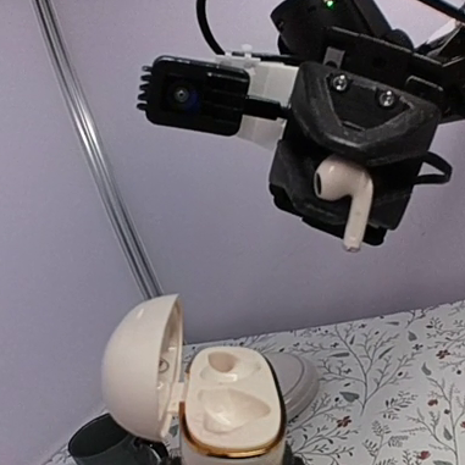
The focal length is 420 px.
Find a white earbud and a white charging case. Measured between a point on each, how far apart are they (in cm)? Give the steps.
White earbud: pixel (339, 178), depth ~ 12.2 cm
White charging case: pixel (226, 403), depth ~ 8.8 cm
Difference in the image plane ~ 6.6 cm
Depth difference = 12.2 - 8.8 = 3.4 cm
Straight-line distance = sqrt(difference in the image plane**2 + depth difference**2) = sqrt(6.6**2 + 3.4**2) = 7.4 cm
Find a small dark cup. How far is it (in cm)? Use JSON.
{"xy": [117, 461], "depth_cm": 40.6}
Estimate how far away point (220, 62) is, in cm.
20.3
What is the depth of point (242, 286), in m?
0.819
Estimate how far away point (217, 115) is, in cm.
20.0
